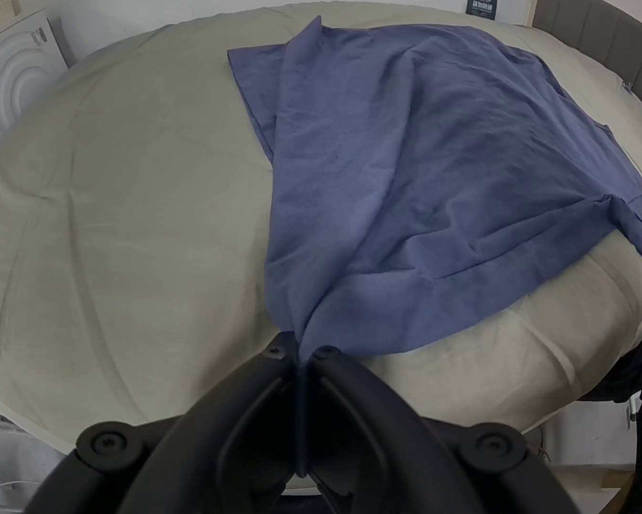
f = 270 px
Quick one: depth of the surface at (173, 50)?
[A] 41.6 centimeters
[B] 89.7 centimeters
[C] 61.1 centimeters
A

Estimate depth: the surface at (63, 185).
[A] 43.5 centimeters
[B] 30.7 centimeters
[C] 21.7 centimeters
C

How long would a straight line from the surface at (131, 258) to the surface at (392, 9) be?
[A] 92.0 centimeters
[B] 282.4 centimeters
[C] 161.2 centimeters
A

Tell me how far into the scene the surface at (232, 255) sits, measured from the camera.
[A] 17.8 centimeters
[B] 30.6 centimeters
A

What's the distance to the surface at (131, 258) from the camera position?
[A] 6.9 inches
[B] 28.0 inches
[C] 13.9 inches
A

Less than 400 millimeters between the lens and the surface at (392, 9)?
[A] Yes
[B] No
B

